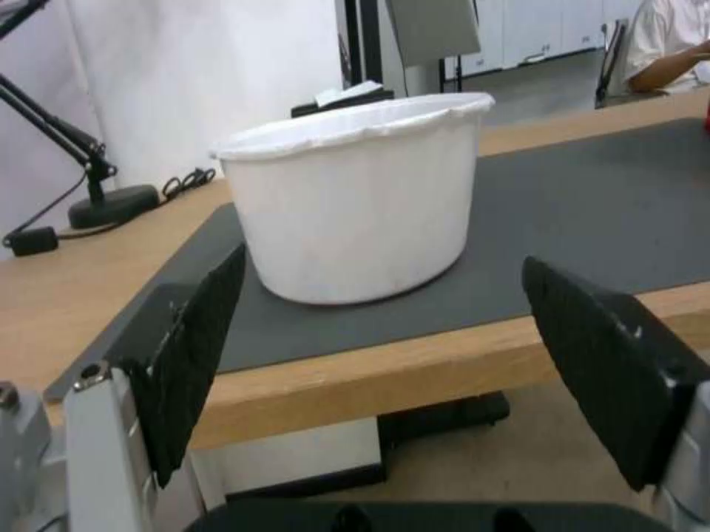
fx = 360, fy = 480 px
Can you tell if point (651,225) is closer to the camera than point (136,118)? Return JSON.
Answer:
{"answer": true}
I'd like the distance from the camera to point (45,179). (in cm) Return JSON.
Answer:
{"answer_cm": 75.0}
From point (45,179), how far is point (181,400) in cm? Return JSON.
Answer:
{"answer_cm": 91.6}
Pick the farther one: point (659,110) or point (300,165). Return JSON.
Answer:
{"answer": "point (659,110)"}
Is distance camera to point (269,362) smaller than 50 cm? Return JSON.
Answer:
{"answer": true}
